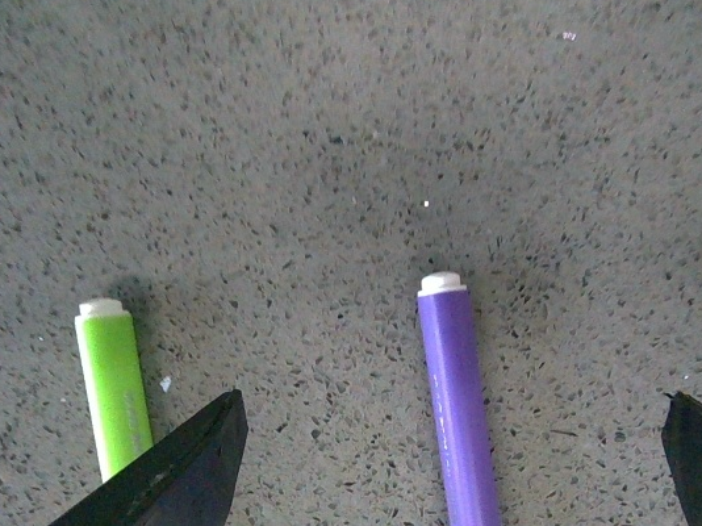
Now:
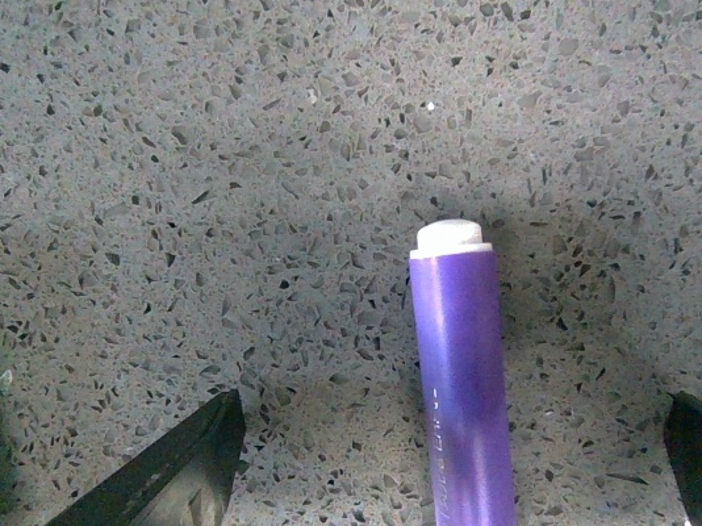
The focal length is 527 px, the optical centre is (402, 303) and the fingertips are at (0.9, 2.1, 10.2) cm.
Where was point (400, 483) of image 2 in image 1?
[417, 441]
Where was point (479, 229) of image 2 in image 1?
[458, 277]
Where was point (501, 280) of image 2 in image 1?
[475, 308]
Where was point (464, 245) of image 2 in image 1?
[449, 287]
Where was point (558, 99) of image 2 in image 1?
[503, 196]
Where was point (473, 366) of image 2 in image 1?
[459, 360]
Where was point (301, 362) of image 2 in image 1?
[352, 364]
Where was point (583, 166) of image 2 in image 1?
[522, 235]
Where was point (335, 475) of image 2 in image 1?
[375, 437]
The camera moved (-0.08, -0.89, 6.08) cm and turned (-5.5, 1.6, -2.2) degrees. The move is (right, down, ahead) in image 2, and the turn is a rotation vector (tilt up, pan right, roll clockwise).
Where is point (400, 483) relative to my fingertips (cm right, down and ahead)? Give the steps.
Match in image 1: (417, 441)
Lens distortion: small
Corrected for the turn = (417, 441) rotated by (5.5, -1.6, 2.2) degrees = (398, 388)
Shift in y = 388 − 483 = -95 px
Pixels from centre = 388 − 303 = 85 px
Depth = (focal length × move down − pixels from centre × move ahead) ÷ shift = (527 × (-0.89) − 85 × 6.08) ÷ (-95) = (-469.03 − 516.8) ÷ (-95) = -985.83 ÷ (-95) = 10.4 cm
Right of the camera = (x − centre x) × depth ÷ focal length = (400 − 402) × 10.4 ÷ 527 = 0.0 cm
Down from the camera = (y − centre y) × depth ÷ focal length = (483 − 303) × 10.4 ÷ 527 = 3.6 cm
Offset = (right, down, depth) − fingertips = (0.0, 3.6, 10.4) − (0.9, 2.1, 10.2) = (-0.9, 1.5, 0.2) cm
If I closed now, would that point be between the fingertips? maybe
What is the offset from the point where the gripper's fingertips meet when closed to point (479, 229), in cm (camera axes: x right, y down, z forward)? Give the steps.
Match in image 1: (458, 277)
Lens distortion: small
Corrected for the turn = (458, 277) rotated by (5.5, -1.6, 2.2) degrees = (446, 228)
Shift in x = 446 − 479 = -33 px
Pixels from centre = 446 − 402 = 44 px
Depth = (focal length × move right − pixels from centre × move ahead) ÷ shift = (527 × (-0.08) − 44 × 6.08) ÷ (-33) = (-42.16 − 267.52) ÷ (-33) = -309.68 ÷ (-33) = 9.4 cm
Right of the camera = (x − centre x) × depth ÷ focal length = (479 − 402) × 9.4 ÷ 527 = 1.4 cm
Down from the camera = (y − centre y) × depth ÷ focal length = (229 − 303) × 9.4 ÷ 527 = -1.3 cm
Offset = (right, down, depth) − fingertips = (1.4, -1.3, 9.4) − (0.9, 2.1, 10.2) = (0.5, -3.4, -0.8) cm
If I closed now, would that point be between the fingertips? no
